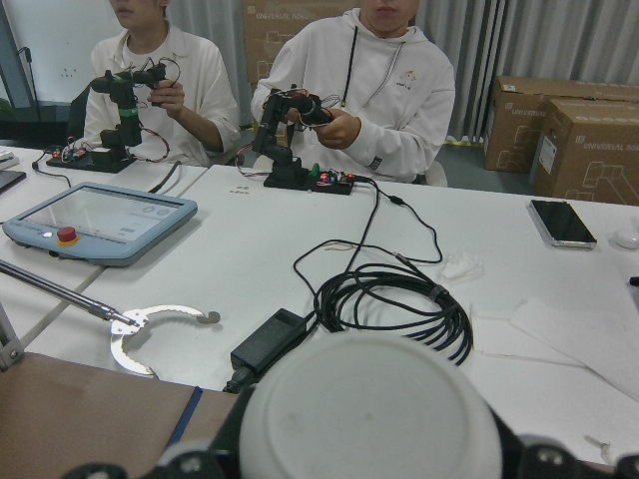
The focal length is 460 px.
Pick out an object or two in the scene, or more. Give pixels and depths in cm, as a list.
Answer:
- white bench (301, 250): 83.1 cm
- white cup (369, 404): 11.8 cm

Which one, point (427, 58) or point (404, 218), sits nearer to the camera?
point (404, 218)

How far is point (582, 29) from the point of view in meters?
2.751

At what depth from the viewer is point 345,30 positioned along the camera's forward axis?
4.295ft

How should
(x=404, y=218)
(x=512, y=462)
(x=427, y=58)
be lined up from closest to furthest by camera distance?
(x=512, y=462), (x=404, y=218), (x=427, y=58)

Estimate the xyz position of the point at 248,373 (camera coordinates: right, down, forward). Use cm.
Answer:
(-9.0, 16.5, 57.0)

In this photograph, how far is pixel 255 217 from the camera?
0.930 meters

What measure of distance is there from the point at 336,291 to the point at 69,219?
0.526 m

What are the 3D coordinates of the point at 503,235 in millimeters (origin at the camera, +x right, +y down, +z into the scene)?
(342, -8, 872)

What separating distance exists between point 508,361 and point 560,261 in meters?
0.278

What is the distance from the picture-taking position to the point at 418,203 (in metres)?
0.979

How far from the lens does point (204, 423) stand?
45.0 centimetres

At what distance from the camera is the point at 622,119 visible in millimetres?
2236

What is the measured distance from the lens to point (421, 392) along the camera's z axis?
120 millimetres

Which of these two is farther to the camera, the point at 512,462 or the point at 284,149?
the point at 284,149

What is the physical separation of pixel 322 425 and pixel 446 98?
1.341 metres

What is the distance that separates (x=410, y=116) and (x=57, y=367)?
3.619 ft

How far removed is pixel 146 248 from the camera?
31.50 inches
